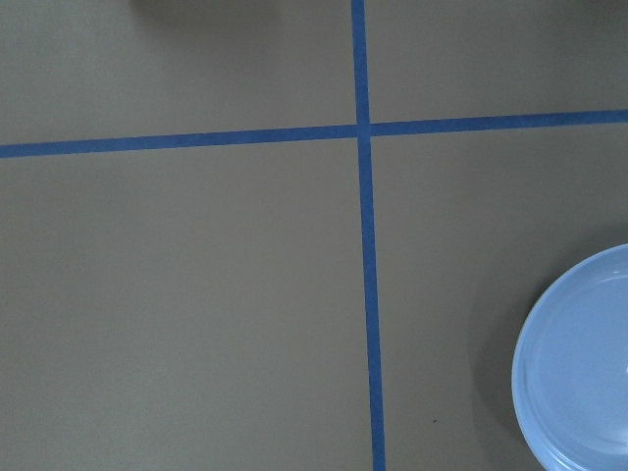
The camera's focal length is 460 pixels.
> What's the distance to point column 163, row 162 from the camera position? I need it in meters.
0.353 m
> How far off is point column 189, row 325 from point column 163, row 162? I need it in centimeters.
12.9 cm
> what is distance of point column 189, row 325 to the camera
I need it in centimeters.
35.9 cm
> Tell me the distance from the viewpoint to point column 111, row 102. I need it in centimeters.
35.2 cm
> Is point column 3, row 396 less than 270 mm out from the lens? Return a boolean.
false
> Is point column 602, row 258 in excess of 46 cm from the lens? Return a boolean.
false
